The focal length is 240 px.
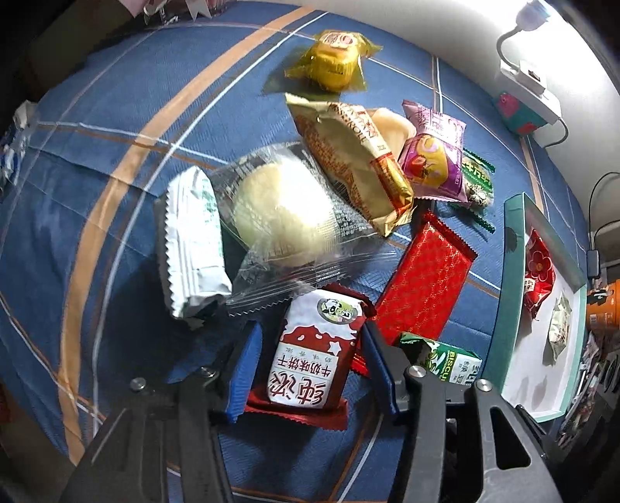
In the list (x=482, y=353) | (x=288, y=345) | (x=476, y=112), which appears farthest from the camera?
(x=476, y=112)

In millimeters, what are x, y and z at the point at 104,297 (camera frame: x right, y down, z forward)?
(-135, 23, 113)

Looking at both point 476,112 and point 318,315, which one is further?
point 476,112

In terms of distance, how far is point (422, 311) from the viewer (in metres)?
0.140

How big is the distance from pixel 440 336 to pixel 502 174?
220 millimetres

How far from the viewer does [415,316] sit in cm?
13.8

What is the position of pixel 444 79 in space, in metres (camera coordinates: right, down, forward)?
(0.195, -0.263, 0.222)

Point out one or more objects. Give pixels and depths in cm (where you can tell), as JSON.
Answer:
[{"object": "tan pack", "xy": [349, 159], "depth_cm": 11.2}, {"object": "clear-wrapped pale bun", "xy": [283, 209]}, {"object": "purple packet", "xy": [434, 155], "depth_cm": 13.4}, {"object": "gold packet", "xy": [333, 58]}, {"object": "white-green packet", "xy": [194, 240]}, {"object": "red-and-white biscuit pack", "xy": [318, 356], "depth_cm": 10.9}]

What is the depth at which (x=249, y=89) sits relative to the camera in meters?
0.159

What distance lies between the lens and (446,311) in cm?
14.4

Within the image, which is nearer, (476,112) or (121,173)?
(121,173)

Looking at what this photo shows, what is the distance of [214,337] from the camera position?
0.123 m

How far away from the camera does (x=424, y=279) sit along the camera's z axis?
14.4 cm

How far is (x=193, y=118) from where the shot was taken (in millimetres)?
146

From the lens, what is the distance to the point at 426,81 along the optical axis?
209 mm

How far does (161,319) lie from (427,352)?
0.153m

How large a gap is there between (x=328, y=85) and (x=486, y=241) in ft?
0.643

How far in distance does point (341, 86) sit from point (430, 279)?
0.172 m
